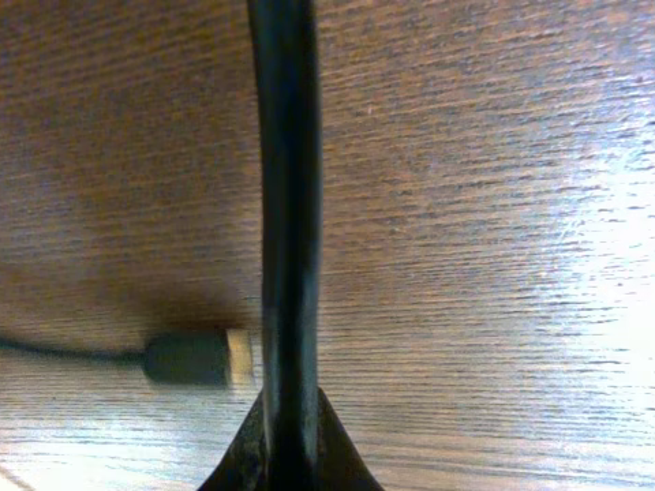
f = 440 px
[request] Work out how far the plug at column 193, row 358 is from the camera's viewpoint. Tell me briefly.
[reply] Roughly 11.0 cm.
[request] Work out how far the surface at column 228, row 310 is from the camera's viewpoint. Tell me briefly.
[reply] Roughly 10.7 cm.
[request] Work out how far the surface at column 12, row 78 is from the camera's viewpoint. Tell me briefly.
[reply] Roughly 8.1 cm.
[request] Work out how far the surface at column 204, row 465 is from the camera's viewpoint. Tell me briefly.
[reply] Roughly 15.1 cm.
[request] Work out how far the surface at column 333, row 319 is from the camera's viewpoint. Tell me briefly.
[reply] Roughly 10.3 cm.
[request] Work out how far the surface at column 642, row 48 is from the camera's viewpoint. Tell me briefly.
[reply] Roughly 6.5 cm.
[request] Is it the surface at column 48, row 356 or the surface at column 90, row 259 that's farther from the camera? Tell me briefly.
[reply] The surface at column 48, row 356 is farther.
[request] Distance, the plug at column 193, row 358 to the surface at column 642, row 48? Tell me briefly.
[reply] I get 10.6 cm.
